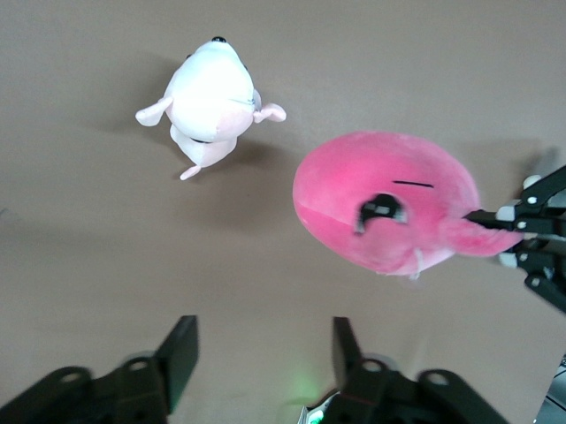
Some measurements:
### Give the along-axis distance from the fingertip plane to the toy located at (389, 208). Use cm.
About 17.1cm.

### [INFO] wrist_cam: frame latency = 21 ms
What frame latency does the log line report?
The log line reports a frame latency of 21 ms.

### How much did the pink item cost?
The photo can't show what it cost, so I can't tell.

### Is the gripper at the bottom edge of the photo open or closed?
The gripper at the bottom edge is open.

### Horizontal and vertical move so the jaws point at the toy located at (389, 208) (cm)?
Right 11.0cm and up 5.5cm.

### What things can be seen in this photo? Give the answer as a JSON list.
["white plush toy", "pink plush toy", "black gripper fingers at the bottom edge", "another black gripper at the right edge", "plain greyish-beige surface"]

